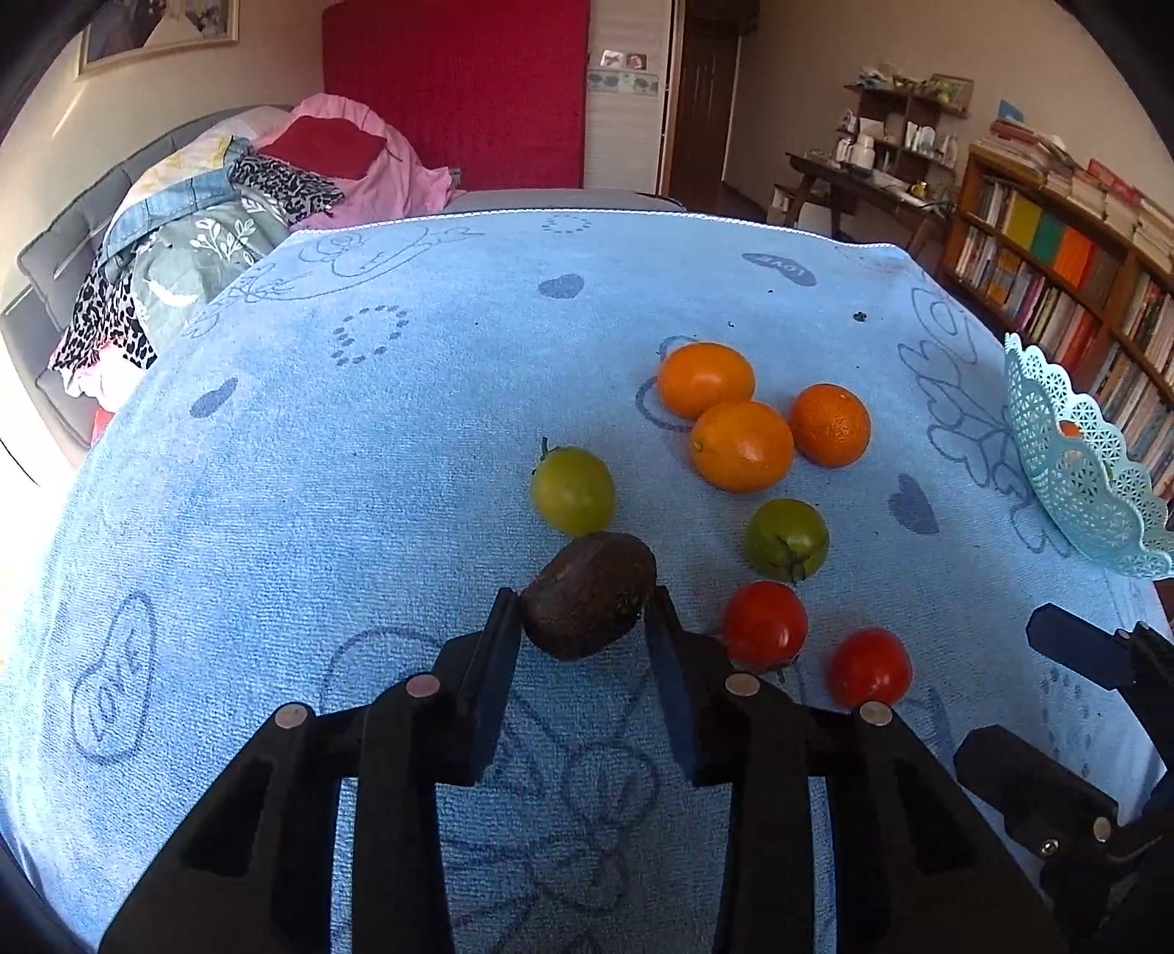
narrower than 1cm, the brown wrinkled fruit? No.
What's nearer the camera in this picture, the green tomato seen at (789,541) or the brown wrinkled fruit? The brown wrinkled fruit.
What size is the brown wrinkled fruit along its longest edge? About 3.9cm.
